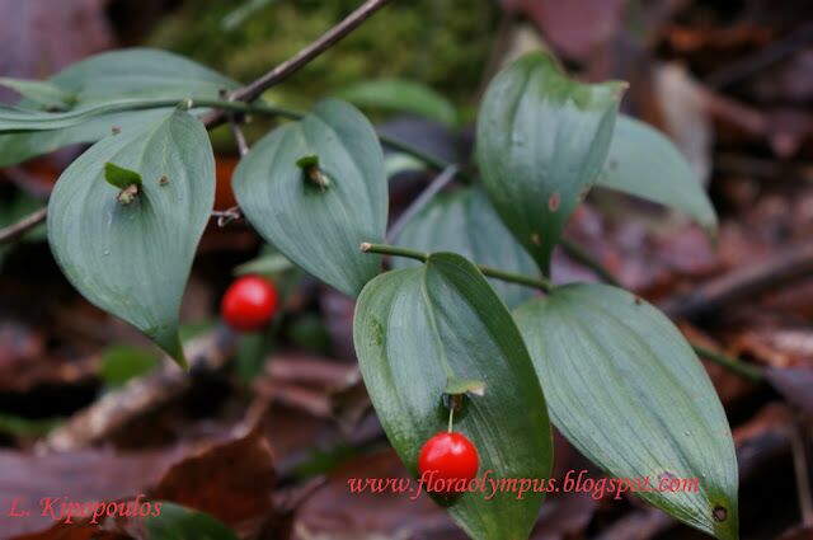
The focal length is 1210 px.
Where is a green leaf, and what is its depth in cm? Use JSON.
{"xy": [141, 228], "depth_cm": 24.3}
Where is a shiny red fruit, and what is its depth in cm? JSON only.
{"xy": [449, 458], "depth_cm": 23.3}
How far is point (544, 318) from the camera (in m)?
0.280
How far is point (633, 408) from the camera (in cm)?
25.7
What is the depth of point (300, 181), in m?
0.268
